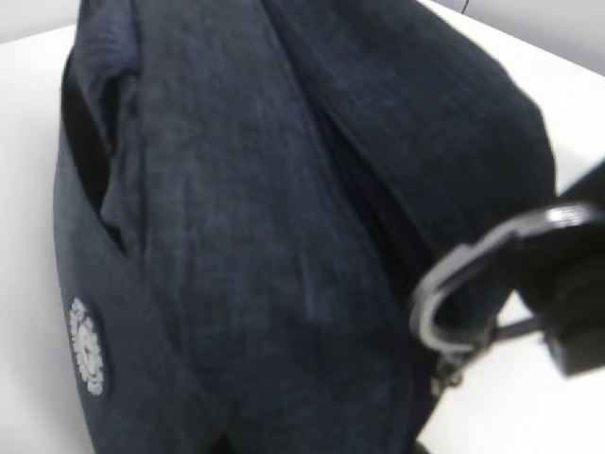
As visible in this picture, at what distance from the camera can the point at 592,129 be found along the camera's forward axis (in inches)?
19.07

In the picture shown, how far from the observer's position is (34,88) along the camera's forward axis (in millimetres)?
394

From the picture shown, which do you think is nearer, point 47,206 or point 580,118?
point 47,206

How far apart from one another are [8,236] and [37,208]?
27 mm

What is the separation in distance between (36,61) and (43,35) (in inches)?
1.30

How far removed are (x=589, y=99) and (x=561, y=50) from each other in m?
0.13

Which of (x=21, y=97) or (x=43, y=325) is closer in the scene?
(x=43, y=325)

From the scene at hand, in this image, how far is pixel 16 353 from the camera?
0.793 ft

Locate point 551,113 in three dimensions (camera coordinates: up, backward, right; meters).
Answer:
(0.104, -0.495, 0.262)

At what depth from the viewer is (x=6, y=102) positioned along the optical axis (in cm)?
37.7

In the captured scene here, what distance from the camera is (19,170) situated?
12.97 inches

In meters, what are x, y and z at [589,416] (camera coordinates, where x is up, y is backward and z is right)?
(-0.114, -0.262, 0.160)

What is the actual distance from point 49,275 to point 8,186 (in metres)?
0.09

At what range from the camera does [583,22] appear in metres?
0.57

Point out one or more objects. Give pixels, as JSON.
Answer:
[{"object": "lunch bag", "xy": [285, 237]}]

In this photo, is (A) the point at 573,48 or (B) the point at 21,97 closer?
(B) the point at 21,97

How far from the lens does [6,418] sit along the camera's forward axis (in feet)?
0.72

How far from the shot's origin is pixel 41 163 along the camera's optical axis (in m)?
0.34
